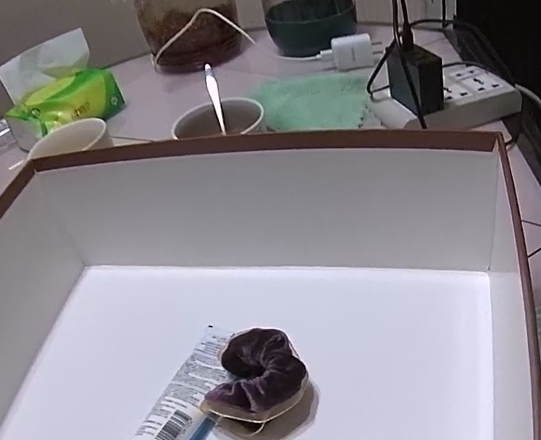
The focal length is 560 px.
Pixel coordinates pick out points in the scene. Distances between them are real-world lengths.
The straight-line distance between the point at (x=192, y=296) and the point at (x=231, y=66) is 47 cm.
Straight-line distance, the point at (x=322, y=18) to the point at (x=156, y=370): 53 cm.
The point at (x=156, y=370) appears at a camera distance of 38 cm.
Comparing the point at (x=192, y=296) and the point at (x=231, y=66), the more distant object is the point at (x=231, y=66).
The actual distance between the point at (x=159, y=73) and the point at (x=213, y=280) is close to 50 cm.
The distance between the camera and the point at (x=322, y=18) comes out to 73 cm.
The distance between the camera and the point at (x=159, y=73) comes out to 84 cm.
